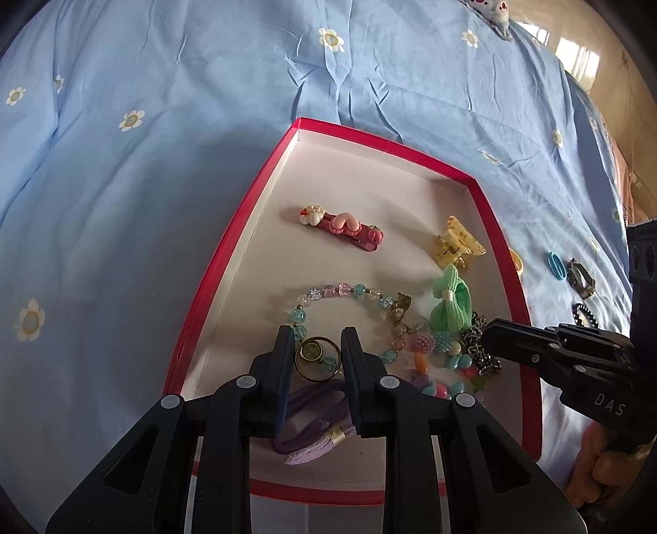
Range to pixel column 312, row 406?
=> 10.8 cm
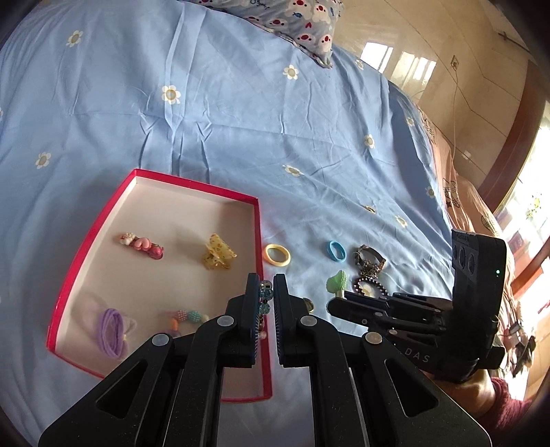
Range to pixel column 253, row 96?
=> 45.4 cm
